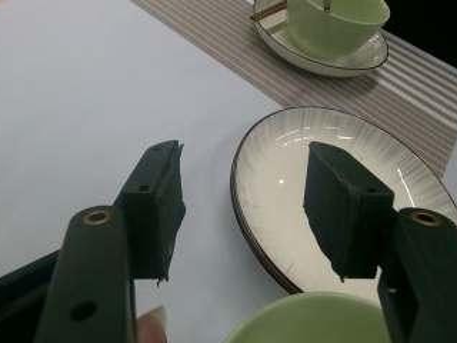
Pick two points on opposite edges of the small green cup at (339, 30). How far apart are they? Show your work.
True span ≈ 10.1 cm
Opposite edges: (287, 30), (379, 30)
Span in pixels = 379 - 287 = 92 px
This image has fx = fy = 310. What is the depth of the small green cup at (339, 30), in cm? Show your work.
Distance from the camera = focal length * true span / span in pixels = 310 * 10.1 / 92 = 34.0 cm
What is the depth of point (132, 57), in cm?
32.3
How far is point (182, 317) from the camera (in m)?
0.188
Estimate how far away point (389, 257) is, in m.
0.074
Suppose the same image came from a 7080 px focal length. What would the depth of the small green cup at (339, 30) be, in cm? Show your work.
Distance from the camera = focal length * true span / span in pixels = 7080 * 10.1 / 92 = 777.3 cm
